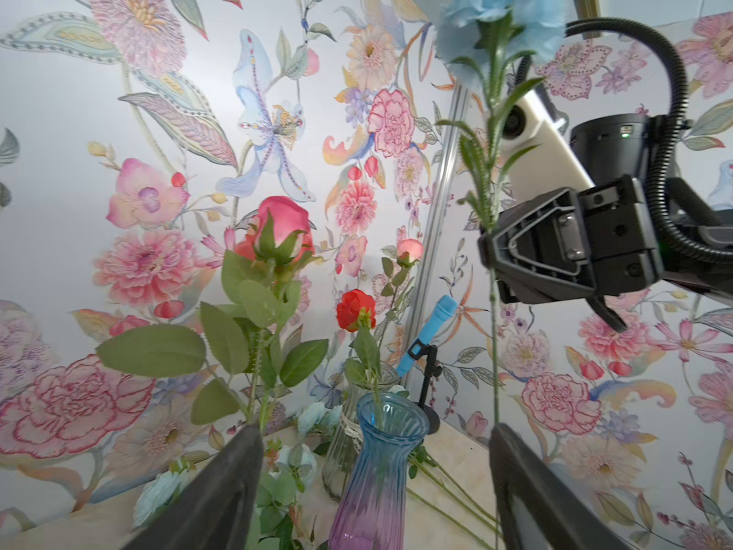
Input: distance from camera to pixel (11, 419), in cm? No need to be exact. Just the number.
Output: 39
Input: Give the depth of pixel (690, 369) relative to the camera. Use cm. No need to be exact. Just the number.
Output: 57
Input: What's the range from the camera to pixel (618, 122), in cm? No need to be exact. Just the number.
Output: 23
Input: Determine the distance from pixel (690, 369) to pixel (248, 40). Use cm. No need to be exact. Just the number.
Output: 95
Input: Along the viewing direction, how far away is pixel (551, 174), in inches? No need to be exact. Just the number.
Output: 8
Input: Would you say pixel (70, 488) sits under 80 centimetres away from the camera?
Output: yes
